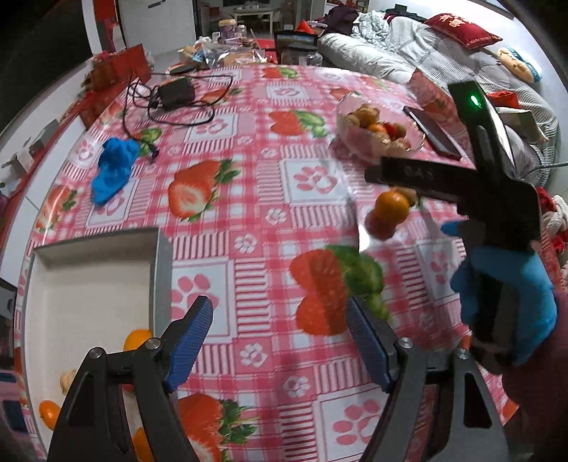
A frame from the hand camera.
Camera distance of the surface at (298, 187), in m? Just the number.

0.223

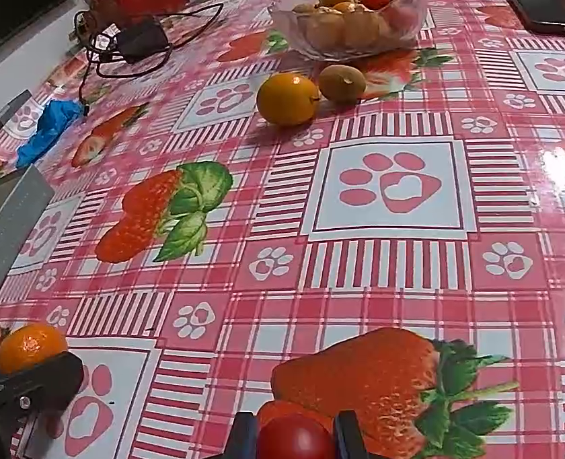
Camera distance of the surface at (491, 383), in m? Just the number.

0.112

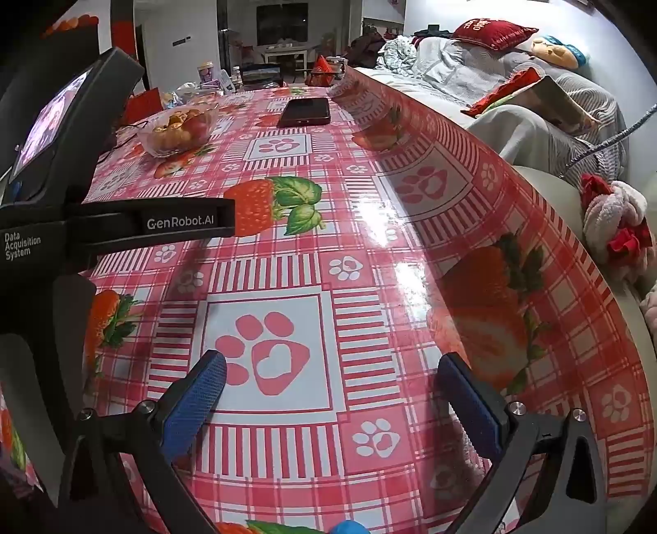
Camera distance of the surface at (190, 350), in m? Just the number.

0.114

